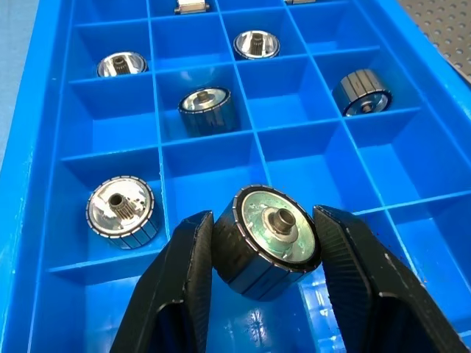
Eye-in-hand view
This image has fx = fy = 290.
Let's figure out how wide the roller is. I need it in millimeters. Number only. 30
